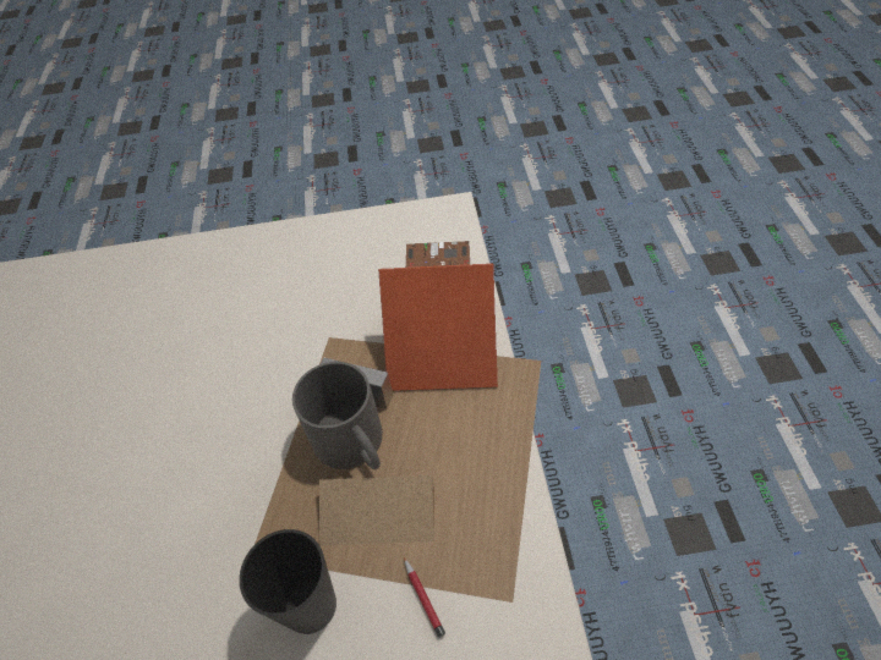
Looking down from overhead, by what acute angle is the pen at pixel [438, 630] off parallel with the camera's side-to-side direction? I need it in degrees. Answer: 63
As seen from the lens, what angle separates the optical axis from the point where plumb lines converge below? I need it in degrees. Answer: 38
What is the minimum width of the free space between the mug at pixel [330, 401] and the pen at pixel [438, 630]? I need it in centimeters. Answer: 9.6
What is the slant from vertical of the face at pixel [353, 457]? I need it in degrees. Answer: 0
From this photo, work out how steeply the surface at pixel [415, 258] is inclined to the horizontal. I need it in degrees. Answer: 0
